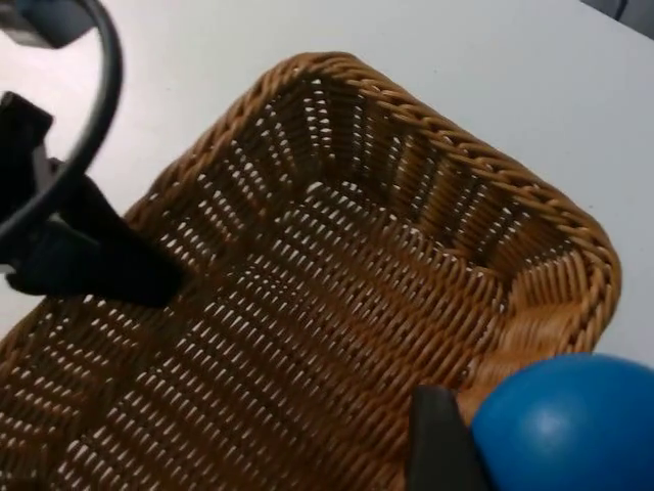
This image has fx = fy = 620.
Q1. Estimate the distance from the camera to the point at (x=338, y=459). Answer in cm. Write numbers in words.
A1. Thirty-six centimetres.

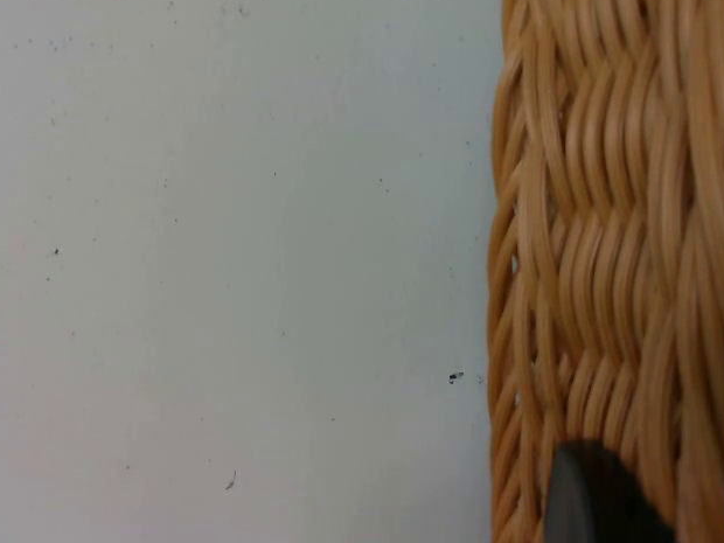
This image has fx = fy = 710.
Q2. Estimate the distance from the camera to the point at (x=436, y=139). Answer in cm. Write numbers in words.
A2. Twenty-six centimetres.

